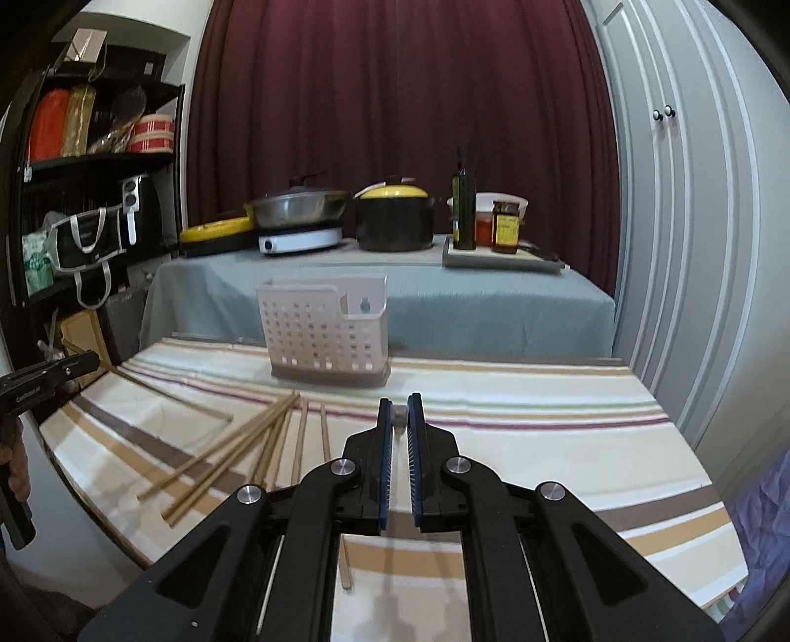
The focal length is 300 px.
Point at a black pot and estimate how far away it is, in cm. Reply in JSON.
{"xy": [393, 213], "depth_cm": 71.1}
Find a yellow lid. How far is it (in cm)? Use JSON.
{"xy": [401, 190], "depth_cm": 70.5}
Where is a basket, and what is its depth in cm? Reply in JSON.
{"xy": [325, 331], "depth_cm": 39.5}
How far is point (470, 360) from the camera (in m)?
0.487
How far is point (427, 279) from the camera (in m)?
0.632
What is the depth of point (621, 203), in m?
0.783
